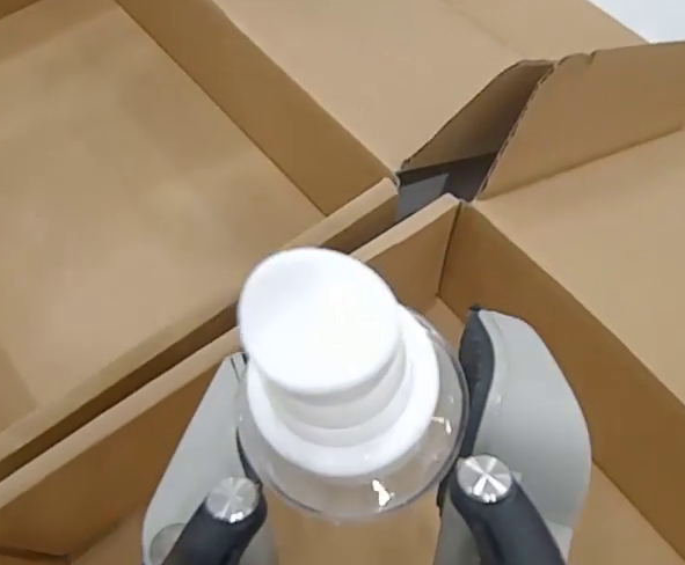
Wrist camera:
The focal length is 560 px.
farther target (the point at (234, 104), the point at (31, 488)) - The point at (234, 104)
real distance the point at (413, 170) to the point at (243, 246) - 10cm
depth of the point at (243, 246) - 29cm
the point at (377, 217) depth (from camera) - 23cm
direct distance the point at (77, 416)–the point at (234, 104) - 20cm
